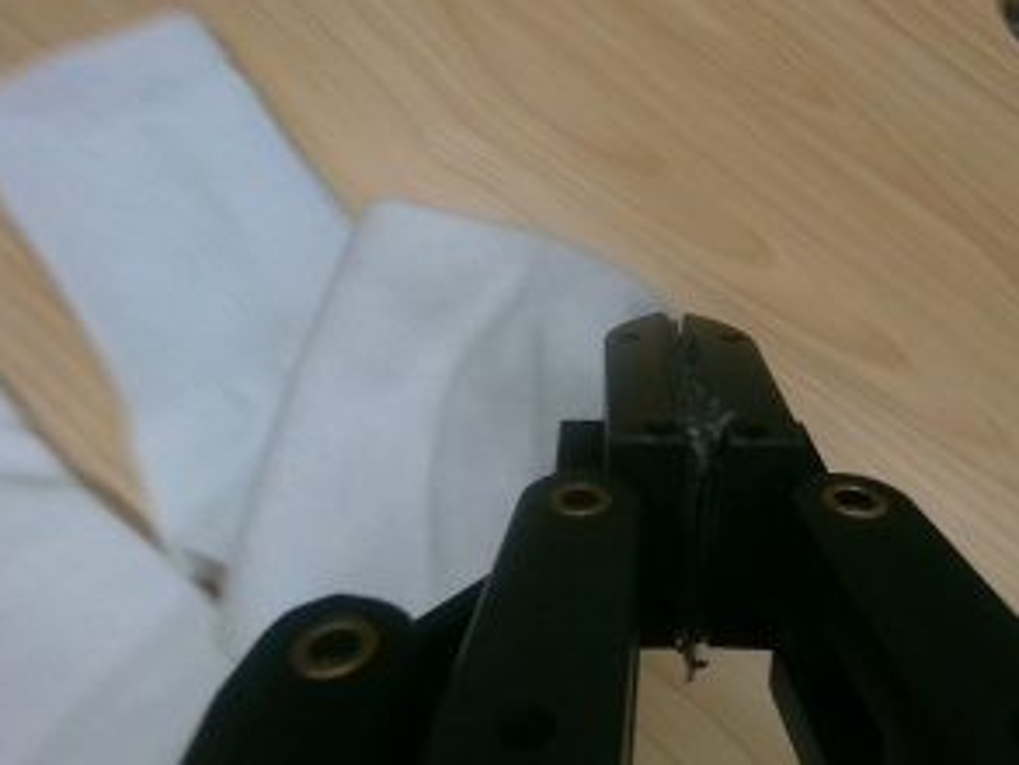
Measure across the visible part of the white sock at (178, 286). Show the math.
Real span ≈ 7.0 cm
Edge pixels: (89, 333), (336, 205)
Span in pixels = √((336 − 89)² + (333 − 205)²) = 278 px
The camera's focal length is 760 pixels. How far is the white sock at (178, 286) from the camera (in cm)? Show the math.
Distance = focal length × real span ÷ span in pixels = 760 × 7.0 ÷ 278 = 19.1 cm
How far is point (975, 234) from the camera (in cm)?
23.8
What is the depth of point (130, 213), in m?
0.202
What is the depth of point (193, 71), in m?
0.221
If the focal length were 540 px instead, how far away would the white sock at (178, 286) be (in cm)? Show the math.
Distance = focal length × real span ÷ span in pixels = 540 × 7.0 ÷ 278 = 13.6 cm
